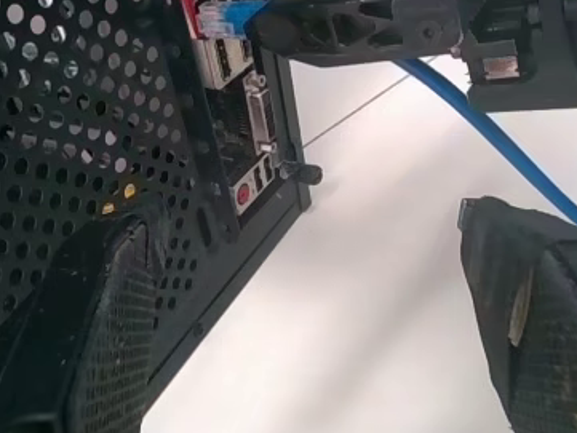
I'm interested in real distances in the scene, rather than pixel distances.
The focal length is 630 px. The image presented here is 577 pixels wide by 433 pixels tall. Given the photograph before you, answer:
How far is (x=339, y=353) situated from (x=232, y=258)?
6.0cm

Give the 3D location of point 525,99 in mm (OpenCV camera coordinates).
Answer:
(57, -28, 153)

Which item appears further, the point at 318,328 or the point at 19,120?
the point at 318,328

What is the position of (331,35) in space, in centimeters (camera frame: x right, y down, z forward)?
(1.2, -5.1, 17.5)

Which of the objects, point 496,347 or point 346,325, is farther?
point 346,325

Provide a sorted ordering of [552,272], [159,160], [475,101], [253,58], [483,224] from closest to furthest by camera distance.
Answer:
1. [552,272]
2. [483,224]
3. [475,101]
4. [159,160]
5. [253,58]

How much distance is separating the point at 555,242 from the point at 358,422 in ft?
0.523

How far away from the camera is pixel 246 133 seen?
259 millimetres

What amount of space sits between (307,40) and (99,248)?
120mm

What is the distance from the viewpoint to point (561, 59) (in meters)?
0.141

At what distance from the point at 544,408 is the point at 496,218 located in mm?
28

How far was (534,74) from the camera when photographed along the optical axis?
0.146 m

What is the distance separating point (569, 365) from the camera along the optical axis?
0.232ft

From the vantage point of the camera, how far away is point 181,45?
21.0 cm

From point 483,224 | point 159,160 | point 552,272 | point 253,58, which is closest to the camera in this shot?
point 552,272

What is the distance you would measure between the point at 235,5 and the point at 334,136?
159 millimetres

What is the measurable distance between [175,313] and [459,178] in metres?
0.157

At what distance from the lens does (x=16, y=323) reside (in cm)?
7.0

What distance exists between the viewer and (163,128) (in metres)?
0.212

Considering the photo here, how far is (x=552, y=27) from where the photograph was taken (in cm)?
13.6

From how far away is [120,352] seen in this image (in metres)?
0.077

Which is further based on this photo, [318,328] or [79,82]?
[318,328]

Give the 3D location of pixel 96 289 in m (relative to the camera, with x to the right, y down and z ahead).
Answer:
(-0.022, 0.008, 0.072)
